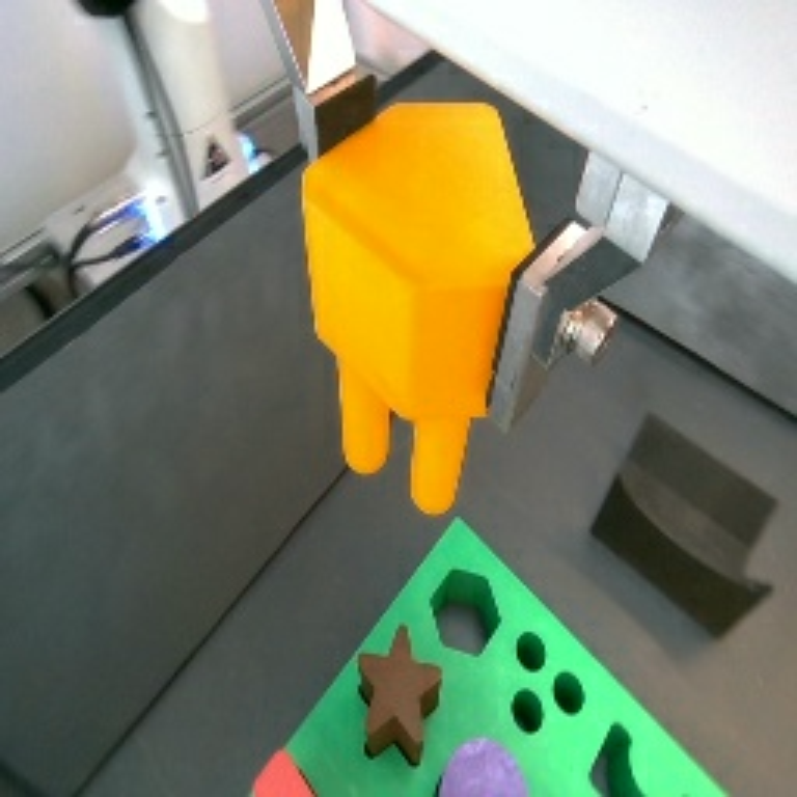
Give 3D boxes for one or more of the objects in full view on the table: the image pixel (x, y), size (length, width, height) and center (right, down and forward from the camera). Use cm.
black curved block: [674, 512], [11.7, 11.0, 6.4], [25.6, 7.5, 43.3] cm

